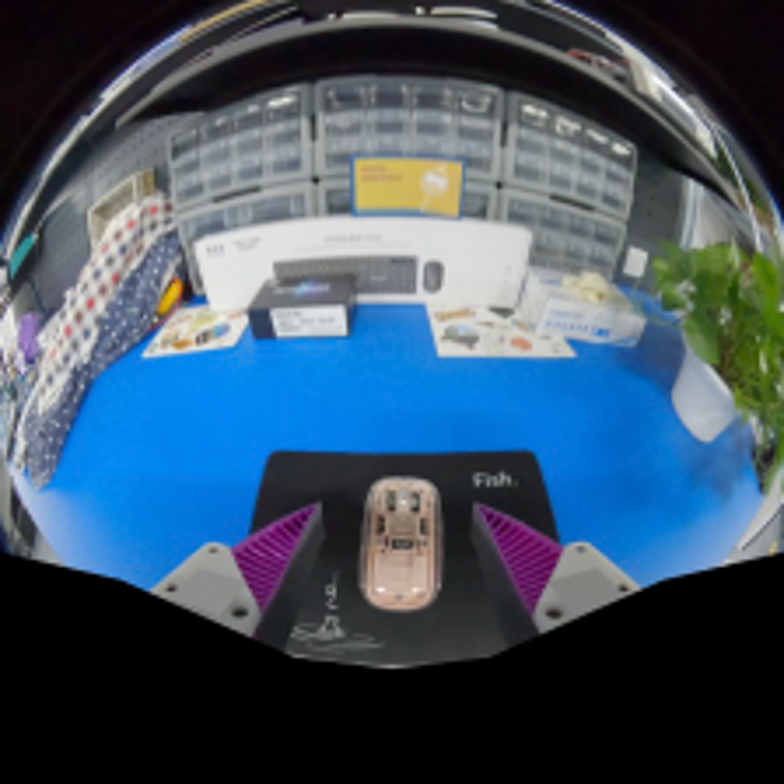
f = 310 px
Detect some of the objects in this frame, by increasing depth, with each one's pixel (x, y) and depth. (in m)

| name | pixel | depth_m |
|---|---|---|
| black mouse pad | [334, 621] | 0.171 |
| transparent pink computer mouse | [400, 554] | 0.190 |
| yellow box | [379, 183] | 0.343 |
| small black box | [320, 306] | 0.382 |
| white tissue box | [547, 306] | 0.391 |
| clear plastic drawer organizer | [288, 201] | 0.408 |
| clear plastic drawer organizer | [334, 197] | 0.408 |
| white keyboard box | [400, 260] | 0.427 |
| sticker sheet | [463, 330] | 0.428 |
| sticker sheet | [194, 330] | 0.441 |
| clear plastic drawer organizer | [565, 239] | 0.445 |

